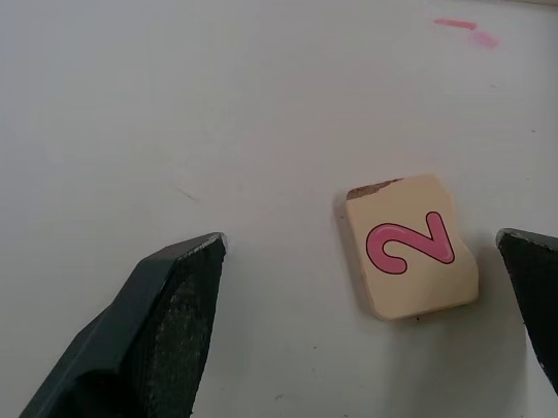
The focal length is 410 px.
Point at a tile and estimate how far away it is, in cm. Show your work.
Location: (419, 267)
Opposite edges: (397, 179), (429, 311)
Apparent size = sqrt((429 - 397)^2 + (311 - 179)^2) = 136 px
Real size: about 3.5 cm
Depth = focal length * real size / apparent size = 410 * 3.5 / 136 = 10.6 cm
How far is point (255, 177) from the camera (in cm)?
11.3
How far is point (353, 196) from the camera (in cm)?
10.8
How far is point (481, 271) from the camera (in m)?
0.10
